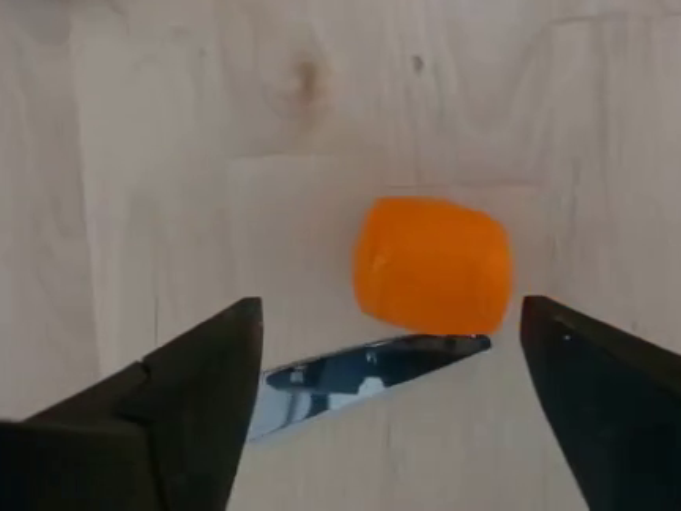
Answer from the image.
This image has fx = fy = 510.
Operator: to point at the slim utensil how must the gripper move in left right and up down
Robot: Left: 0.1 in, down: 1.5 in.
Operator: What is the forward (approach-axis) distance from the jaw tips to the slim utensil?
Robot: 1.4 in.
